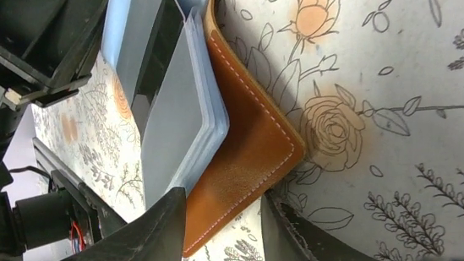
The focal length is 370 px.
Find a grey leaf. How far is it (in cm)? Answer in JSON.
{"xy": [389, 121], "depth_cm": 10.4}
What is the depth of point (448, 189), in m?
0.094
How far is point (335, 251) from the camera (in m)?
0.083
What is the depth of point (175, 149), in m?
0.152
